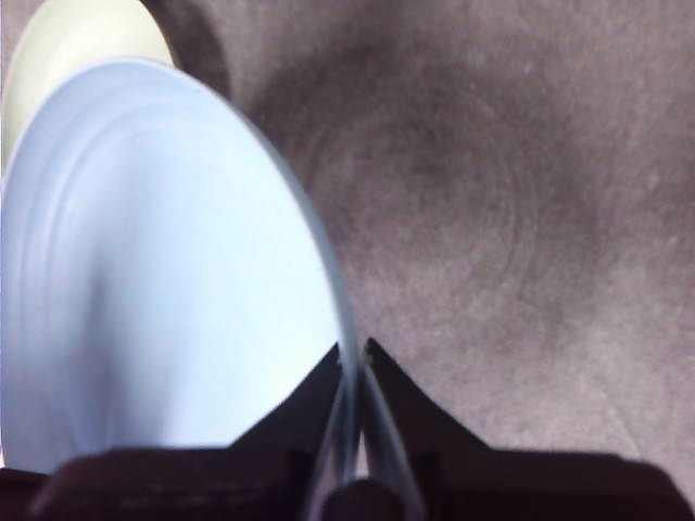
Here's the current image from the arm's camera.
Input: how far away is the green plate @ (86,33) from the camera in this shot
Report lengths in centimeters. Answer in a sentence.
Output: The estimated depth of the green plate @ (86,33) from the camera is 32 centimetres.
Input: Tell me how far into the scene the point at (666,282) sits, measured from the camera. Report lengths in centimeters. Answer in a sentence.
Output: The scene depth at the point at (666,282) is 18 centimetres.
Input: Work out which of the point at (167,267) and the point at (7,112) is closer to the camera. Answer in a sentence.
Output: Of the point at (167,267) and the point at (7,112), the shallower in depth is the point at (167,267).
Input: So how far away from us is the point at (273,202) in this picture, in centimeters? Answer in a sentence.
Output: The distance between the camera and the point at (273,202) comes out to 15 centimetres.
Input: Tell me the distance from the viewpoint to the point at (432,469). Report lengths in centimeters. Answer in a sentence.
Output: Seen from the camera, the point at (432,469) lies at a depth of 6 centimetres.
